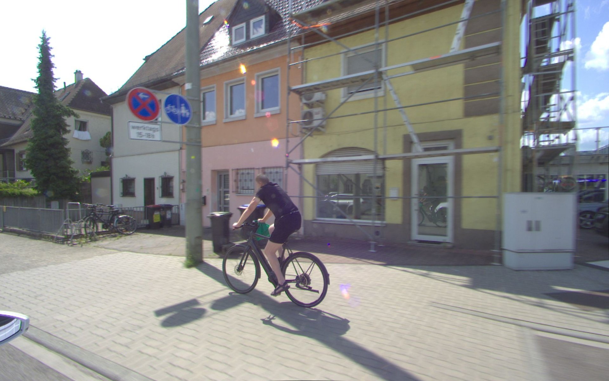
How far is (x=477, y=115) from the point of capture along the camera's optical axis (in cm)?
758

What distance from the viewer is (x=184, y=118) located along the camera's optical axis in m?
6.28

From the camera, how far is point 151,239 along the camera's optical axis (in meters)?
9.74

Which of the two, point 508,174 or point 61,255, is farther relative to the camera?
point 61,255

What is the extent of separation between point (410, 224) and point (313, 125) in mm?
4000

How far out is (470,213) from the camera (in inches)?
300

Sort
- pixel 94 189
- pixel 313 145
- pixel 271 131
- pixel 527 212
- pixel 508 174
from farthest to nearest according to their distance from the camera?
pixel 94 189 > pixel 271 131 > pixel 313 145 > pixel 508 174 > pixel 527 212

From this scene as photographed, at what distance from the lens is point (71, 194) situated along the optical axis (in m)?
18.0

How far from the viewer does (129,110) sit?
5527 millimetres

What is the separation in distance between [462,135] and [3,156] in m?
34.7

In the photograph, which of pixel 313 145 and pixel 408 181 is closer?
pixel 408 181

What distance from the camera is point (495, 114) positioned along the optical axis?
734cm

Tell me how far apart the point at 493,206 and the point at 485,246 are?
93 centimetres

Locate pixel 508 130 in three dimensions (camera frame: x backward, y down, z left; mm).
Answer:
(-7157, -1441, -4692)

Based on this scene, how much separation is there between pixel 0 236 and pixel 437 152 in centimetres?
1480

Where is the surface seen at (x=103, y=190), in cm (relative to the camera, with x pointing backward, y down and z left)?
(-1792, -32, 1160)

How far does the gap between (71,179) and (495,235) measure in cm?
2099

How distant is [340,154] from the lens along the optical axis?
31.8 feet

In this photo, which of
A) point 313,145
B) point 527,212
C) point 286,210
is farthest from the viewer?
point 313,145

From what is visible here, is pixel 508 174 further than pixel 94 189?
No

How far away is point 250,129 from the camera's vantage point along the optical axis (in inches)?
454

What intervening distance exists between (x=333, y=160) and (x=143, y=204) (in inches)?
438

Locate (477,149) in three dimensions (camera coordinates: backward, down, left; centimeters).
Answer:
(-753, -110, -418)
